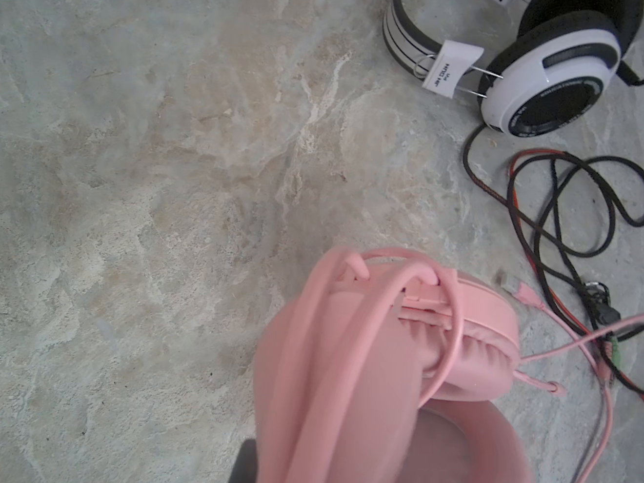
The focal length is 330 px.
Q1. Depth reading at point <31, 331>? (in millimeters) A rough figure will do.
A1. About 226 mm.

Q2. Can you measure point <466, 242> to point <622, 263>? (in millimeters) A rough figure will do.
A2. About 185 mm.

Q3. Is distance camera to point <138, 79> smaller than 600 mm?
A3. Yes.

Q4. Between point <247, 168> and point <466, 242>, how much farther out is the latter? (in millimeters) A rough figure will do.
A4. About 56 mm.

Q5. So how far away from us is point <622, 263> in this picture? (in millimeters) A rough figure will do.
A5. About 423 mm.

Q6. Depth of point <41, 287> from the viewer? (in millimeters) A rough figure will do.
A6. About 235 mm.

